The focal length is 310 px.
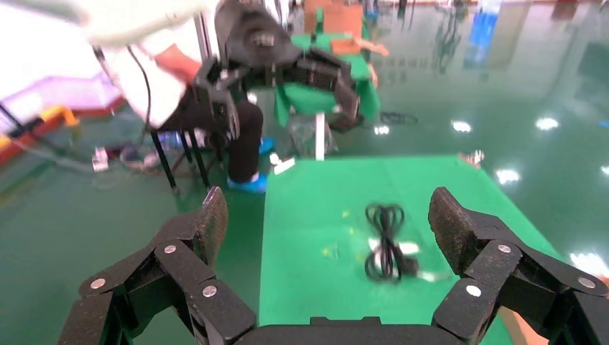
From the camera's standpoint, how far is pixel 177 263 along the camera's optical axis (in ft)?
0.300

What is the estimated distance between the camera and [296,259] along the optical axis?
660 millimetres

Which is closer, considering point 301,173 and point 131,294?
point 131,294

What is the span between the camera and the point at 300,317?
55.0 centimetres

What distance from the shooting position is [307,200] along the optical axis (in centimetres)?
82.0

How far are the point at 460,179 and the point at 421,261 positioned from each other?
1.188ft

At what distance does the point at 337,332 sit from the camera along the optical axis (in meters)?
0.067

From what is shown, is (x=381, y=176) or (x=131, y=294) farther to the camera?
(x=381, y=176)

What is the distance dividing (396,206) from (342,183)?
166 mm

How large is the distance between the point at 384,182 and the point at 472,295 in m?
0.819

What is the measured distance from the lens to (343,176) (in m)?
0.907

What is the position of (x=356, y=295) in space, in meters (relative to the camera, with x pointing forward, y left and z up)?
(0.585, -0.093, -0.224)

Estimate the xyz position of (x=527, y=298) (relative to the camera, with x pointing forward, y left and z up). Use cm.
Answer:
(9.2, -6.5, -3.6)

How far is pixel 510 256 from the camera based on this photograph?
3.68 inches

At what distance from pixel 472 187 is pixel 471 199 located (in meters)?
0.059

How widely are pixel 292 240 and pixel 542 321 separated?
0.630 meters

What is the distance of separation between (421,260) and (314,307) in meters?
0.249

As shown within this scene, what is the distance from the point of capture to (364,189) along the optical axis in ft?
2.804

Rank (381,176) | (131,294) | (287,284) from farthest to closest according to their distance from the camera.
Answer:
(381,176) → (287,284) → (131,294)

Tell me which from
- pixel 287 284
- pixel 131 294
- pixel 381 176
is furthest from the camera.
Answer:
pixel 381 176

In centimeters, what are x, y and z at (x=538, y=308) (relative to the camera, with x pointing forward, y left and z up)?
(9.1, -6.8, -3.9)

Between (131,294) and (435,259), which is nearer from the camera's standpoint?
(131,294)

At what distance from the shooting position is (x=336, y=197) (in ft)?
2.722
